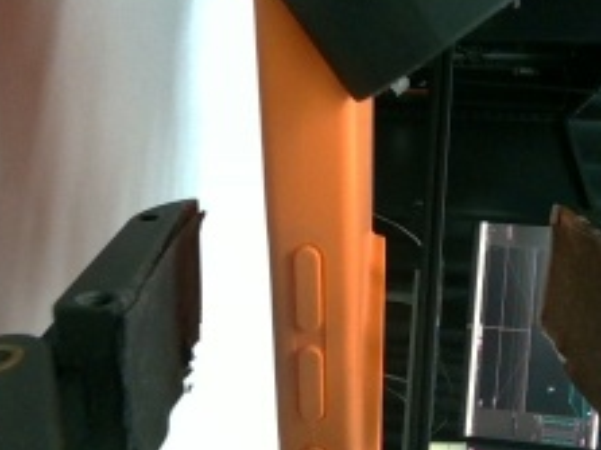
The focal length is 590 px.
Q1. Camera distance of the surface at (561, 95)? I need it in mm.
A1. About 1618 mm

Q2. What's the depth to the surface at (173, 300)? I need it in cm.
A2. About 8 cm

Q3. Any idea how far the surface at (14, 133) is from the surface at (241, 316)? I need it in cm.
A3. About 16 cm

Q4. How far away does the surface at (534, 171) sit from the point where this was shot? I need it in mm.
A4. About 1543 mm

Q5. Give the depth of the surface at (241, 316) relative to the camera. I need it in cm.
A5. About 26 cm

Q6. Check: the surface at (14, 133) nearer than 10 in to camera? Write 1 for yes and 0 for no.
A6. 1

